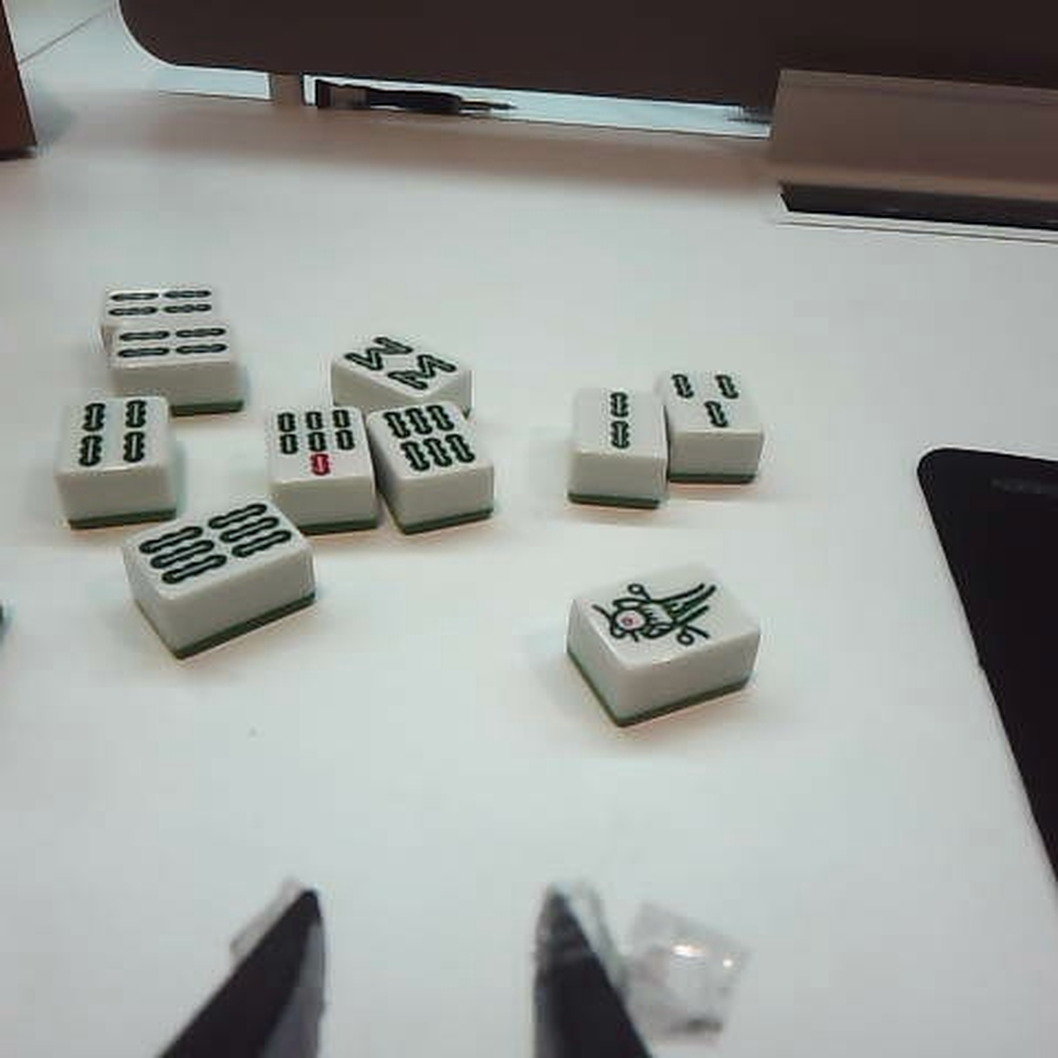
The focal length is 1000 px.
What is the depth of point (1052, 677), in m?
0.29
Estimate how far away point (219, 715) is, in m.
0.26
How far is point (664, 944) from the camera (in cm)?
21.9
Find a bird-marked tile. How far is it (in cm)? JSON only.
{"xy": [664, 640], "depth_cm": 26.4}
